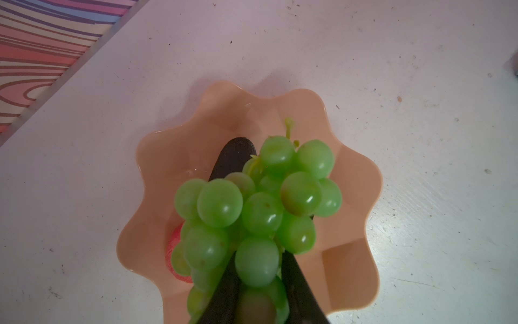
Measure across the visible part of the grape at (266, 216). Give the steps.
True size ≈ 1.8 cm
Edge pixels: (243, 205), (280, 223)
Apparent size = √((280 - 243)² + (223 - 205)²) = 41 px
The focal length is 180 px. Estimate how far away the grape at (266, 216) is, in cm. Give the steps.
Depth = focal length × true size / apparent size = 180 × 1.8 / 41 = 7.9 cm
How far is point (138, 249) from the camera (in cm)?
17.6
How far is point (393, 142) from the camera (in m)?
0.241
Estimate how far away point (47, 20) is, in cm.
24.9
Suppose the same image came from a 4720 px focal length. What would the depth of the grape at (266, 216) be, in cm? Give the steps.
Depth = focal length × true size / apparent size = 4720 × 1.8 / 41 = 207.2 cm
